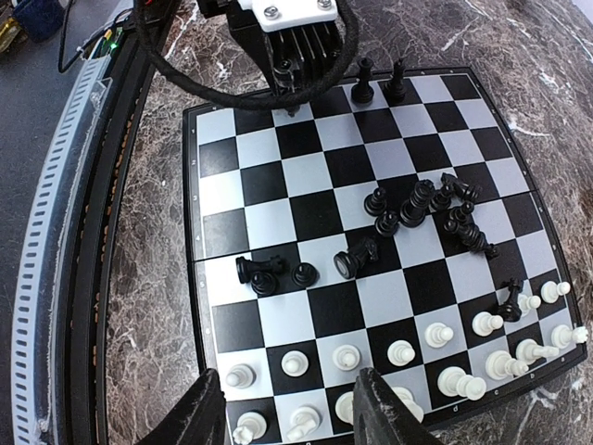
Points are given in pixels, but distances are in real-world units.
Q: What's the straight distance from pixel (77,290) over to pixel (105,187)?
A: 9.8 cm.
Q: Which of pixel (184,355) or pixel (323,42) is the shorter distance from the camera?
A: Pixel (323,42).
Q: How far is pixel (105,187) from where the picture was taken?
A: 26.3 cm.
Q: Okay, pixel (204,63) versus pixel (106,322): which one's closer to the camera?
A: Pixel (106,322).
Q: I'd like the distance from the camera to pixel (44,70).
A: 35.8 cm.
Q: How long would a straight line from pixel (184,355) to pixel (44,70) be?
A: 48.1 cm.
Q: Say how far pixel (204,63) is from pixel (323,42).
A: 22.7 cm.
